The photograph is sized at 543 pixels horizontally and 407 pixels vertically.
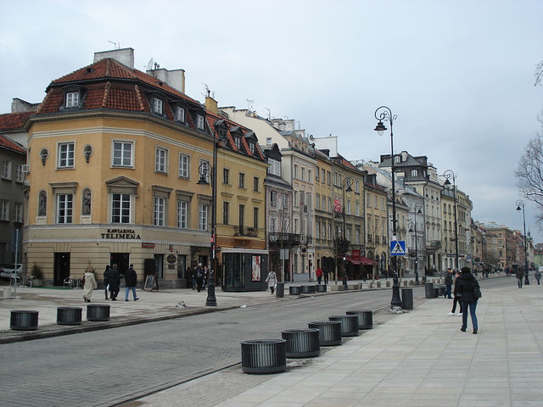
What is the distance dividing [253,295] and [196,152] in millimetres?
14970

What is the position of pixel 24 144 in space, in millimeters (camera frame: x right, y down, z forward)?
(-20645, -4922, 50250)

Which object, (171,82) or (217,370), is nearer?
(217,370)

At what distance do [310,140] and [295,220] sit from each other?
710 inches

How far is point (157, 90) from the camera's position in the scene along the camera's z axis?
40938 millimetres

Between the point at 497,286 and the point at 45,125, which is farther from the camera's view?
the point at 497,286

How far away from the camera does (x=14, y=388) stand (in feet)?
29.7

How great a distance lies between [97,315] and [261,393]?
11425mm

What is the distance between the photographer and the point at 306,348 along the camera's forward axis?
37.8 ft

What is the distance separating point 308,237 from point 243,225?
1284 cm

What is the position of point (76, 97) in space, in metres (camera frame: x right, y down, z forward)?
(-12.81, -7.00, 39.59)

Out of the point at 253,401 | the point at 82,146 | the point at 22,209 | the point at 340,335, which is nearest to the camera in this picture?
the point at 253,401

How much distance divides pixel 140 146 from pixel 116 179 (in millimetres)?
2730

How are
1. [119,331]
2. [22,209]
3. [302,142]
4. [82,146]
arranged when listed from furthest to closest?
[302,142] → [22,209] → [82,146] → [119,331]

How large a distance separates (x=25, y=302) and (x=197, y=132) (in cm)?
2194

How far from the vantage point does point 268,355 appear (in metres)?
10.1

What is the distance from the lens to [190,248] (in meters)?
43.6

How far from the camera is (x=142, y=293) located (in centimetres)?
3409

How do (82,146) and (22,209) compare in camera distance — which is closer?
(82,146)

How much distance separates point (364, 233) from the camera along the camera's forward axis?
258 ft

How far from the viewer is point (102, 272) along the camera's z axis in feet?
123

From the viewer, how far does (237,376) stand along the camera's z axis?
10062 mm

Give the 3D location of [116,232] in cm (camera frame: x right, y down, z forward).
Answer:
(-982, 186, 3819)
